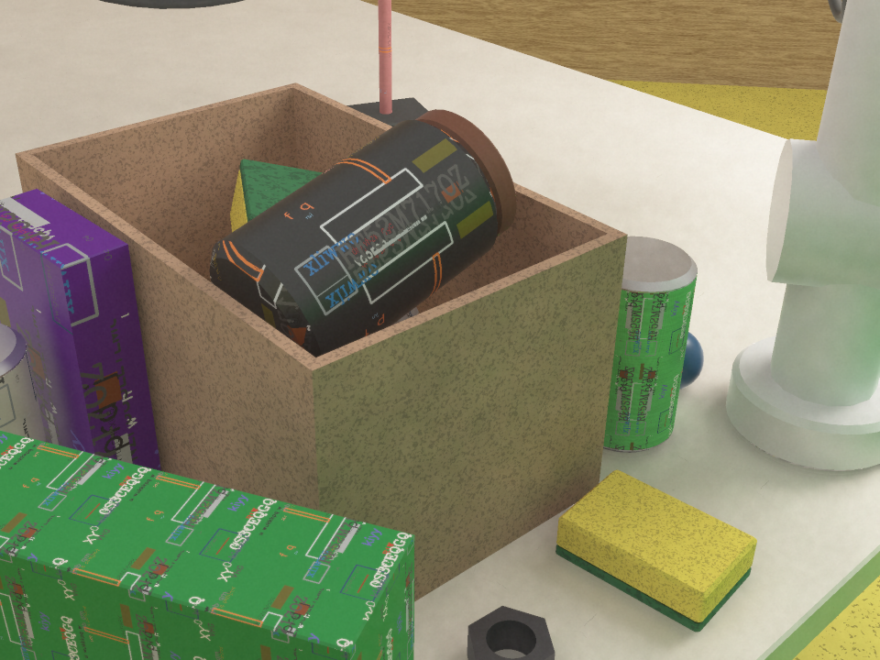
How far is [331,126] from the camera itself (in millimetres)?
744

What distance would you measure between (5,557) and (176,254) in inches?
15.30

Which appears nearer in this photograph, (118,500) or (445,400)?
(118,500)

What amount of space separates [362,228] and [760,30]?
2747mm

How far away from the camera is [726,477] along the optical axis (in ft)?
2.234

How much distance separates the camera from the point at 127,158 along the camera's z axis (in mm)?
701

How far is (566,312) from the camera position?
572 millimetres

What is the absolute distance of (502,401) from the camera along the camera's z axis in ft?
1.860

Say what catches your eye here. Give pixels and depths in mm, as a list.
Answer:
- sponge [656,548]: 587 mm
- can [649,344]: 653 mm

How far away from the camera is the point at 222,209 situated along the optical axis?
0.765m

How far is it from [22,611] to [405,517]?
201 millimetres

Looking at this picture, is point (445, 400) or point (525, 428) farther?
point (525, 428)

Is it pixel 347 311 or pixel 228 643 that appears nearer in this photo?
pixel 228 643

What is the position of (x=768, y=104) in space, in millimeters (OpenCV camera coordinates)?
(872, -597, 2967)

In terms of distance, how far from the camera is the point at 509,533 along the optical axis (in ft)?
2.044

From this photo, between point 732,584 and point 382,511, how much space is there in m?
0.194

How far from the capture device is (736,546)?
58.9cm

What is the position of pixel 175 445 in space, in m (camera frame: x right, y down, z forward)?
(-0.146, 0.064, 0.619)
